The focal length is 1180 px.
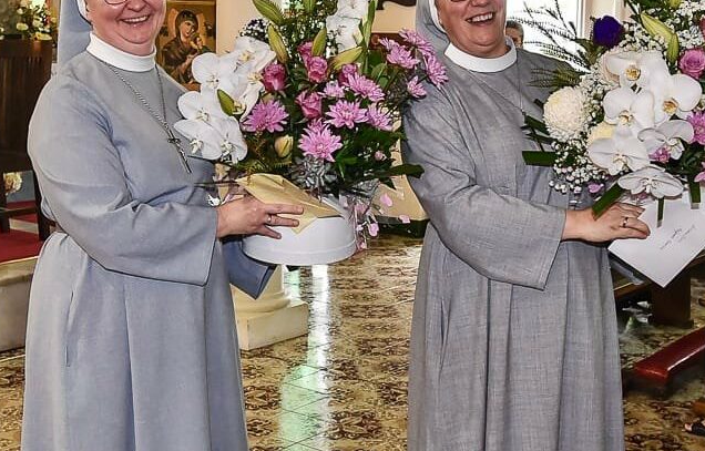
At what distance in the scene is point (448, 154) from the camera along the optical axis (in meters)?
3.04

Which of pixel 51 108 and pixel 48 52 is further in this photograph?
pixel 48 52

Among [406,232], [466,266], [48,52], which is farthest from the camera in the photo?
[406,232]

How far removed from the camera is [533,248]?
296 centimetres

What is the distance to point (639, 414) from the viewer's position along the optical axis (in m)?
5.60

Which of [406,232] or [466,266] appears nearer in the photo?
[466,266]

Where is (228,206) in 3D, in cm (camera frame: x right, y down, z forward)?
(-29, -4, 275)

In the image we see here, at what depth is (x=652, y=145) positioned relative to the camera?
2.66 m

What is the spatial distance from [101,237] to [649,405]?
149 inches

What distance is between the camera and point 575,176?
285 cm

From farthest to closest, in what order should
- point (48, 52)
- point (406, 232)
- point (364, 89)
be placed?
point (406, 232) → point (48, 52) → point (364, 89)

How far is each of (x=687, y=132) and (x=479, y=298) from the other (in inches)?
29.0

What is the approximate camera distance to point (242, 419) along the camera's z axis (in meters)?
3.05

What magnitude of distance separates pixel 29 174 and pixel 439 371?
332 inches

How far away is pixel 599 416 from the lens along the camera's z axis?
3060 millimetres

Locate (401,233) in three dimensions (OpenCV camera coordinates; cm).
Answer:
(43, 7, 1029)

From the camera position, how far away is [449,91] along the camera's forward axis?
3.09m

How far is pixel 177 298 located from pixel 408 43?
2.75ft

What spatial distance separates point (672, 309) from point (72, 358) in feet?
17.2

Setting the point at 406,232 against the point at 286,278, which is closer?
the point at 286,278

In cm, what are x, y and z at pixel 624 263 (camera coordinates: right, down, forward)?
(71, 10, 310)

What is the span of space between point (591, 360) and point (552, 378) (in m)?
0.11

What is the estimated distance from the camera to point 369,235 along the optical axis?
115 inches
